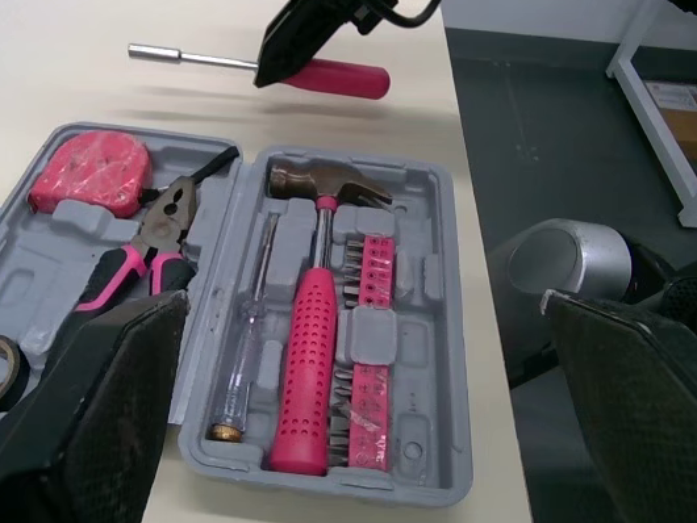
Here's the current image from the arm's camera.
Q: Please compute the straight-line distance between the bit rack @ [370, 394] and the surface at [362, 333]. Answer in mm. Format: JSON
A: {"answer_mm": 30}
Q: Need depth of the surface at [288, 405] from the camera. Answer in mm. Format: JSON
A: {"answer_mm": 222}
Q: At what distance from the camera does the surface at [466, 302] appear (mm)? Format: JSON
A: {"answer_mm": 284}
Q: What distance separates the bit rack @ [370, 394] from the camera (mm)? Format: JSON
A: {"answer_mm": 229}
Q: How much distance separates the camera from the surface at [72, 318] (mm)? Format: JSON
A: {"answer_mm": 236}
